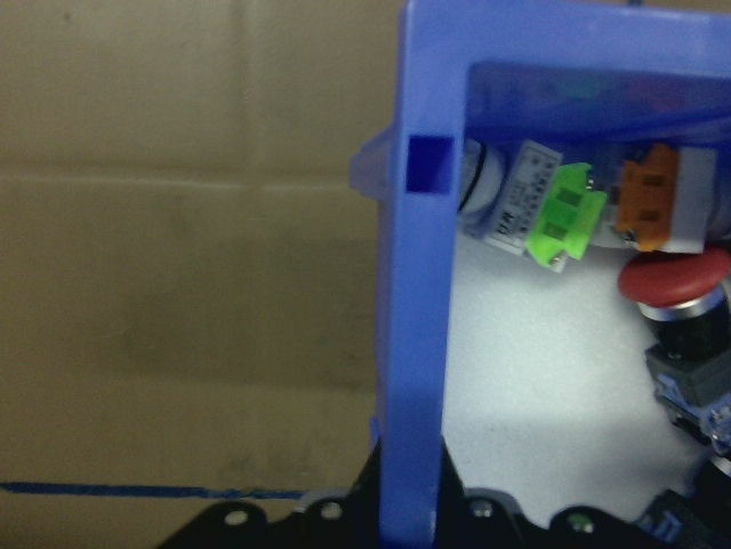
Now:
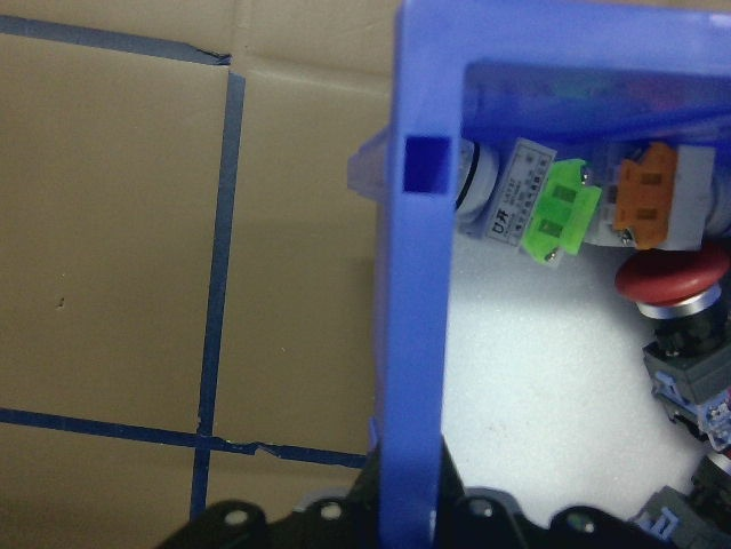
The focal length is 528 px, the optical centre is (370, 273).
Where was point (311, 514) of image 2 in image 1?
on the gripper
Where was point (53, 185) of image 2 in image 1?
out of view
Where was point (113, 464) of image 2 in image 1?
out of view
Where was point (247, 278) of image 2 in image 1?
out of view
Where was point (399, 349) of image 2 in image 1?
moved
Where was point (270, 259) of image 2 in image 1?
out of view
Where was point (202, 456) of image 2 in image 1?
out of view
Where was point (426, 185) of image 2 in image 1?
moved
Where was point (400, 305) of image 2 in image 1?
moved
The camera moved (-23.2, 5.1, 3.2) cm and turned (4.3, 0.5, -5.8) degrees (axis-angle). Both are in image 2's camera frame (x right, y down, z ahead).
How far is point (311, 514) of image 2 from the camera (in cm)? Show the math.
Same point in image 1: it moves with the camera, so can't triangulate
Estimated depth: about 11.2 cm
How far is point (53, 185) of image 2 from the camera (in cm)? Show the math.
Same point in image 1: out of view, so can't triangulate
Estimated depth: about 31.6 cm
